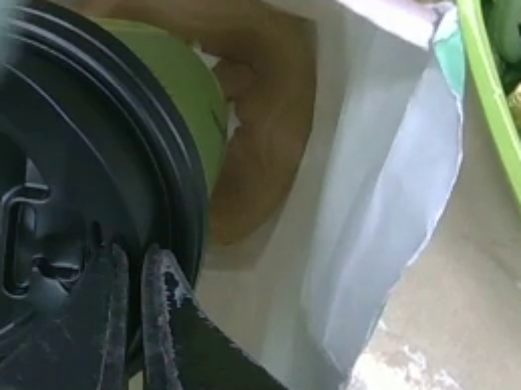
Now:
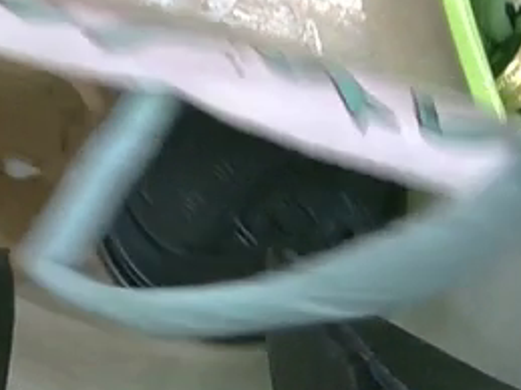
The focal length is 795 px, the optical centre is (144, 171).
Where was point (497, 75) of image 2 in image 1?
[509, 92]
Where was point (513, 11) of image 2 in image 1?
out of view
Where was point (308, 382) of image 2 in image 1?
on the gripper
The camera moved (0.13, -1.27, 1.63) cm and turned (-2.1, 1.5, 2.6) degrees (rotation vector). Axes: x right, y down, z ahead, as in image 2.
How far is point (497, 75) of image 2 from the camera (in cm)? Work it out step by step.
In image 1: (509, 92)
Lens distortion: small
With the camera's turn undone = (509, 92) rotated by (2.1, -1.5, -2.6) degrees = (481, 48)
Disparity in y = 48 − 75 = -27 px
Pixels from centre = 48 − 171 = -123 px
Depth = (focal length × move down − pixels from centre × move ahead) / disparity = (795 × (-1.27) − (-123) × 1.63) / (-27) = (-1009.65 − (-200.49)) / (-27) = -809.16 / (-27) = 30.0 cm
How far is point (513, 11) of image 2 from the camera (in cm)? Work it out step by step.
In image 1: out of view, so can't triangulate
Depth by eye ≈ 31.0 cm
